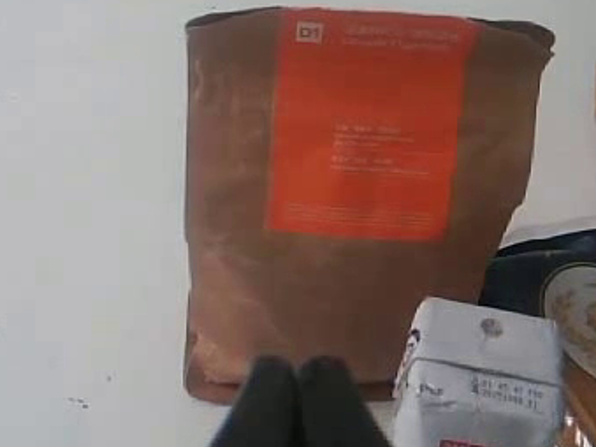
Estimate depth: the carton.
A) 25.2 cm B) 52.5 cm C) 109.3 cm
A)
Find the true width of the pouch.
A) 4.6 cm B) 11.8 cm C) 7.4 cm D) 2.9 cm
B)
Compute the norm of the vector from the carton at x=477, y=423 to the pouch at x=359, y=194.
A) 6.4 cm B) 9.1 cm C) 13.2 cm
B)
